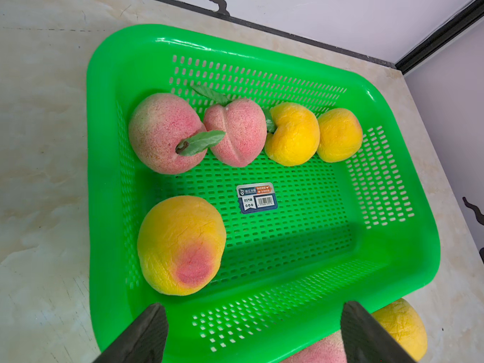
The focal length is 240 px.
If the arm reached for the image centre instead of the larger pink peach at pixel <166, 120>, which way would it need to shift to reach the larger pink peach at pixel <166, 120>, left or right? Left.
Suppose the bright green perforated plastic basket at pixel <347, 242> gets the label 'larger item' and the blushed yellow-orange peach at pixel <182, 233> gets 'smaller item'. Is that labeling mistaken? No.
